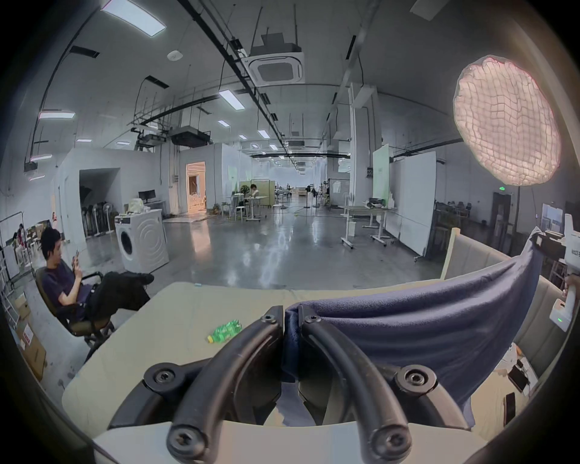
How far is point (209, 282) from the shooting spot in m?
1.93

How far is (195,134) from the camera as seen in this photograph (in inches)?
200.73

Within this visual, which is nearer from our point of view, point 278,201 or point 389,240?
point 389,240

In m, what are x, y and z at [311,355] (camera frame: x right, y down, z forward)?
(0.010, 0.060, 0.071)

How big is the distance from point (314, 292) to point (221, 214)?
19.881ft

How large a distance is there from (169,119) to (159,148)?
1291 mm

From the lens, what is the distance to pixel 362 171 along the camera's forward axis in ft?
17.01

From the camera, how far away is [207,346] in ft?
1.83

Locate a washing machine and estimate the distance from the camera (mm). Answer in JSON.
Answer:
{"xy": [142, 242], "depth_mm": 1734}

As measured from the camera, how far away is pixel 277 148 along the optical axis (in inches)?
274.50

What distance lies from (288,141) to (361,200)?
420.9 centimetres

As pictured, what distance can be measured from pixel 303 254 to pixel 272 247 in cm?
64.2

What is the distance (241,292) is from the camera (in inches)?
38.10

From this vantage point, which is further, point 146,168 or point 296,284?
point 146,168

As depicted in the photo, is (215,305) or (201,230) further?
(201,230)

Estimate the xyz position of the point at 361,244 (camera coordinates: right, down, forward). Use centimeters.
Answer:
(139.6, 23.7, 319.1)

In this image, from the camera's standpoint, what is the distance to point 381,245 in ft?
10.30

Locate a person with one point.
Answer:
[62, 283]

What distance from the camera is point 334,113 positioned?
5.62 metres
